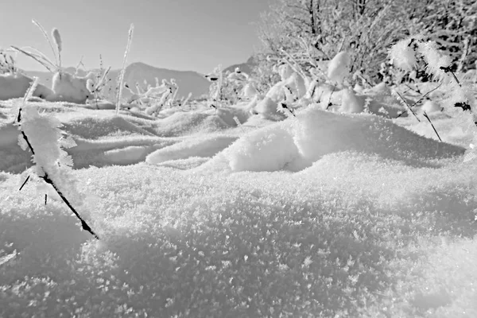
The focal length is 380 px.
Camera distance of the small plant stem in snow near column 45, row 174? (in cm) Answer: Roughly 34.9 cm
